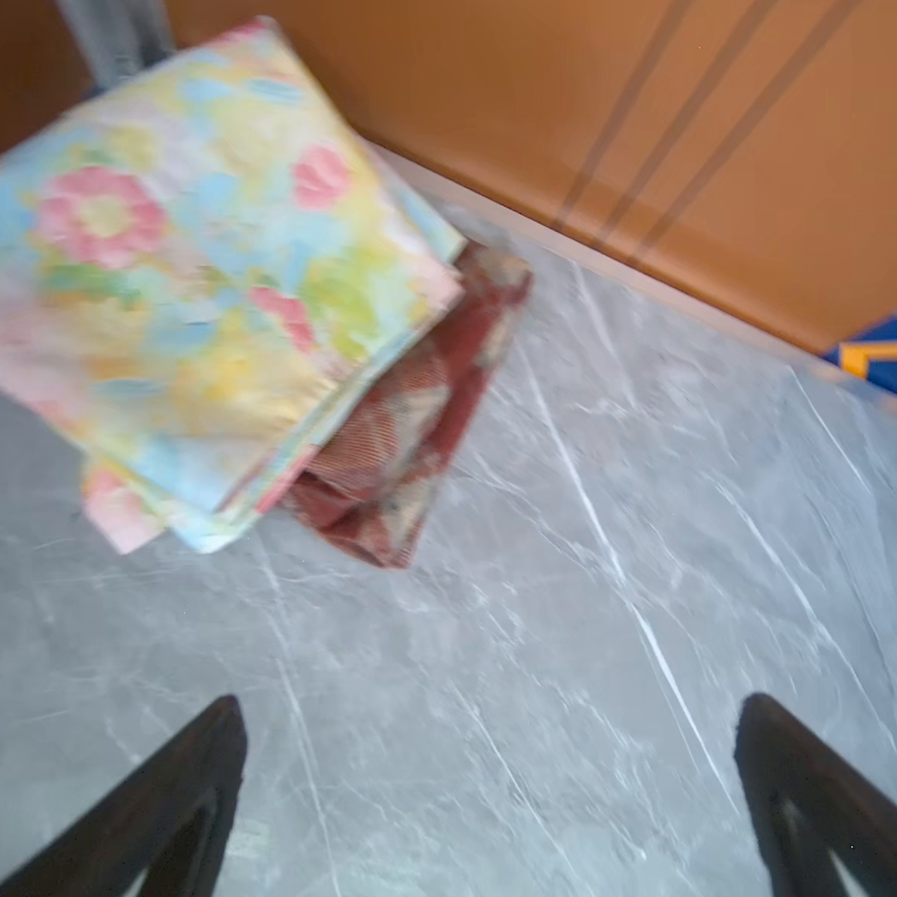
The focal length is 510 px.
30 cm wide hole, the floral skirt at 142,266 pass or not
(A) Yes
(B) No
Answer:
(A)
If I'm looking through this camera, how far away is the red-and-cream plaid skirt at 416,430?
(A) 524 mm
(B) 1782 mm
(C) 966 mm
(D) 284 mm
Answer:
(D)
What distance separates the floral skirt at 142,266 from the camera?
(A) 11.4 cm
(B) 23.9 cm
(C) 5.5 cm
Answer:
(B)
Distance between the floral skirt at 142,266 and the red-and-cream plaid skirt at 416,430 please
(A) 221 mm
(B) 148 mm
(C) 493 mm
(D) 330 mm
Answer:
(B)
